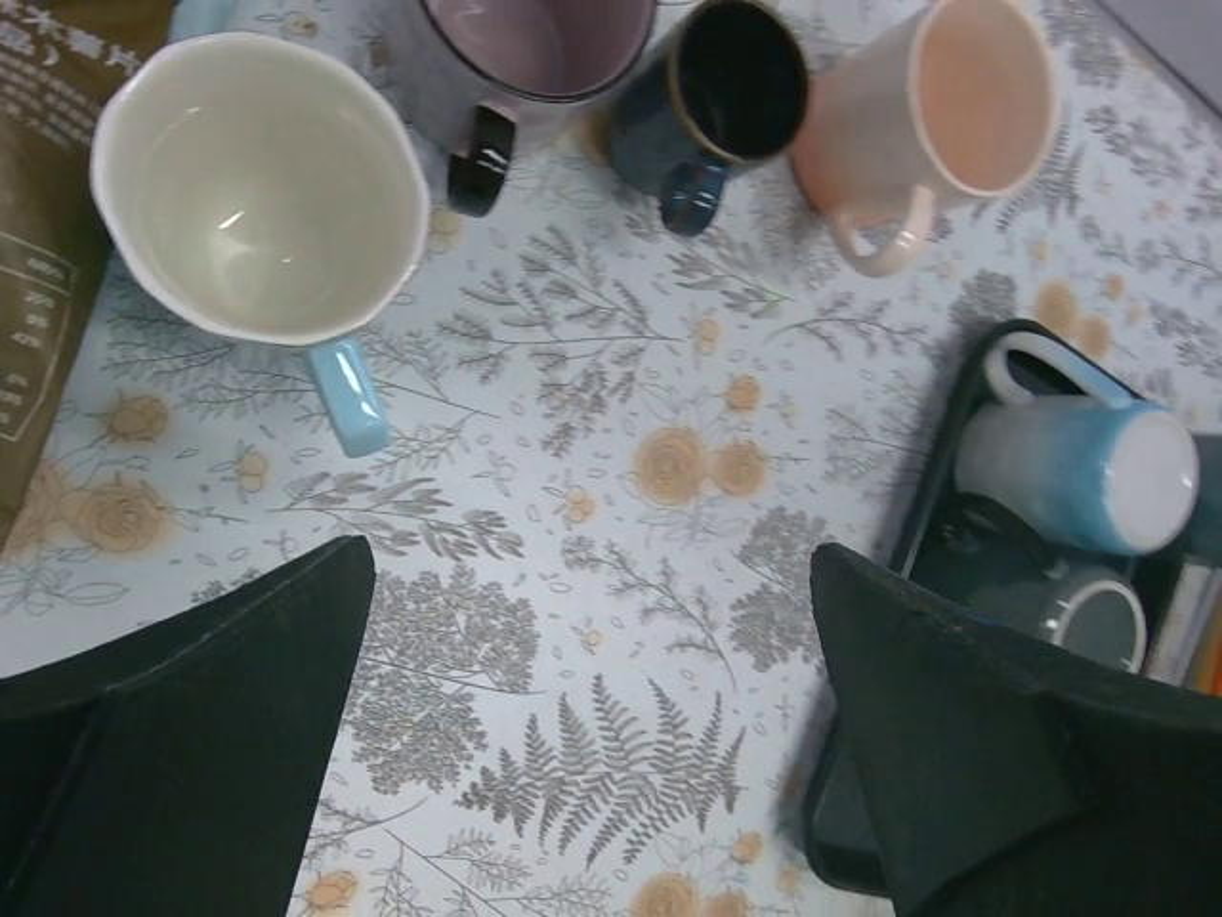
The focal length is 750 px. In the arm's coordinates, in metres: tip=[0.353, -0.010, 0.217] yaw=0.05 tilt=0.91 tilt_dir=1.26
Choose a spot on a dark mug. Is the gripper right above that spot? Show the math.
Dark mug: at (485, 77)
Spot straight below the gripper: (411, 488)
Error right in the image ≈ 0.009 m
Error up in the image ≈ 0.142 m
Image right, in the arm's axes = (cos(yaw), sin(yaw)) = (cos(0.05), sin(0.05)) = (0.999, 0.050)
Image up, in the arm's axes = (-sin(yaw), cos(yaw)) = (-0.050, 0.999)
Move = error right × image right + error up × image up = 0.009 × (0.999, 0.050) + 0.142 × (-0.050, 0.999) = (0.002, 0.142) m
Target = tip + move = (0.353, -0.010) + (0.002, 0.142) = (0.355, 0.132) m
Length of the move = √(0.002² + 0.142²) = 0.142 m
Lined up (within 0.02 m)? 0.142 ≥ 0.02, so no
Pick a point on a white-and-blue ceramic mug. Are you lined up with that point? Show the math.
White-and-blue ceramic mug: at (1096, 467)
Spot straight below the gripper: (411, 488)
Error right in the image ≈ 0.322 m
Error up in the image ≈ 0.009 m
Image right, in the arm's axes = (cos(yaw), sin(yaw)) = (cos(0.05), sin(0.05)) = (0.999, 0.050)
Image up, in the arm's axes = (-sin(yaw), cos(yaw)) = (-0.050, 0.999)
Move = error right × image right + error up × image up = 0.322 × (0.999, 0.050) + 0.009 × (-0.050, 0.999) = (0.321, 0.025) m
Target = tip + move = (0.353, -0.010) + (0.321, 0.025) = (0.674, 0.015) m
Length of the move = √(0.321² + 0.025²) = 0.322 m
Lined up (within 0.02 m)? 0.322 ≥ 0.02, so no
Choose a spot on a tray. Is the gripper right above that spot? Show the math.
Tray: at (842, 854)
Spot straight below the gripper: (411, 488)
Error right in the image ≈ 0.245 m
Error up in the image ≈ -0.220 m
Image right, in the arm's axes = (cos(yaw), sin(yaw)) = (cos(0.05), sin(0.05)) = (0.999, 0.050)
Image up, in the arm's axes = (-sin(yaw), cos(yaw)) = (-0.050, 0.999)
Move = error right × image right + error up × image up = 0.245 × (0.999, 0.050) + (-0.220) × (-0.050, 0.999) = (0.256, -0.208) m
Target = tip + move = (0.353, -0.010) + (0.256, -0.208) = (0.609, -0.218) m
Length of the move = √(0.256² + (-0.208)²) = 0.330 m
Lined up (within 0.02 m)? 0.330 ≥ 0.02, so no
